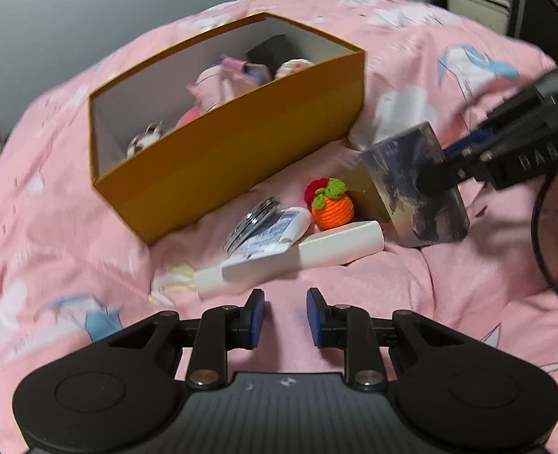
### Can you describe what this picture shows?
An open mustard-coloured box with a few things inside sits on pink patterned fabric, with a small orange knitted item and other objects in front of it and black robotic parts at the edges.

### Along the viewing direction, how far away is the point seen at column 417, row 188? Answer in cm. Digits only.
17.8

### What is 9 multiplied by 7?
Sixty-three

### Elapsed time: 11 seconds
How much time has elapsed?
11 seconds have elapsed.

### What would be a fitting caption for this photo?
A black gripper hovers over small items beside an open box on pink bedding.

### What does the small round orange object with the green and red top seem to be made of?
It seems to be made of knitted or crocheted yarn.

